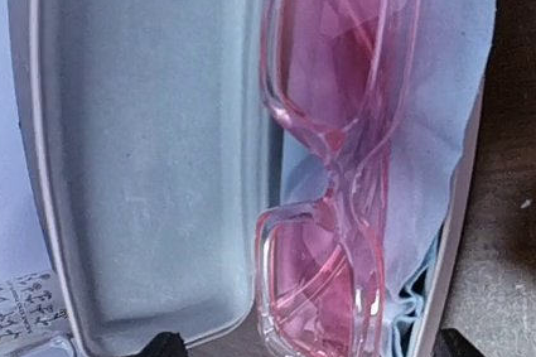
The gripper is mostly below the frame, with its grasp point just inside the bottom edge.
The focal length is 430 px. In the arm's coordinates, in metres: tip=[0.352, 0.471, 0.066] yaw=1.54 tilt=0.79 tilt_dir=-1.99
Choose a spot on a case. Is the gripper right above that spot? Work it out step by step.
Case: at (158, 146)
Spot straight below the gripper: (365, 314)
Error right in the image ≈ -0.057 m
Error up in the image ≈ 0.044 m
Image right, in the arm's axes = (cos(yaw), sin(yaw)) = (cos(1.54), sin(1.54)) = (0.031, 1.000)
Image up, in the arm's axes = (-sin(yaw), cos(yaw)) = (-1.000, 0.031)
Move = error right × image right + error up × image up = -0.057 × (0.031, 1.000) + 0.044 × (-1.000, 0.031) = (-0.046, -0.056) m
New position = tip + move = (0.352, 0.471) + (-0.046, -0.056) = (0.306, 0.415) m
Length of the move = √((-0.046)² + (-0.056)²) = 0.072 m
Lined up (within 0.02 m)? 0.072 ≥ 0.02, so no
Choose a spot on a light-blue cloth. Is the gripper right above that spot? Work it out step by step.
Light-blue cloth: at (458, 5)
Spot straight below the gripper: (365, 314)
Error right in the image ≈ 0.019 m
Error up in the image ≈ 0.081 m
Image right, in the arm's axes = (cos(yaw), sin(yaw)) = (cos(1.54), sin(1.54)) = (0.031, 1.000)
Image up, in the arm's axes = (-sin(yaw), cos(yaw)) = (-1.000, 0.031)
Move = error right × image right + error up × image up = 0.019 × (0.031, 1.000) + 0.081 × (-1.000, 0.031) = (-0.080, 0.022) m
New position = tip + move = (0.352, 0.471) + (-0.080, 0.022) = (0.272, 0.493) m
Length of the move = √((-0.080)² + 0.022²) = 0.083 m
Lined up (within 0.02 m)? 0.083 ≥ 0.02, so no
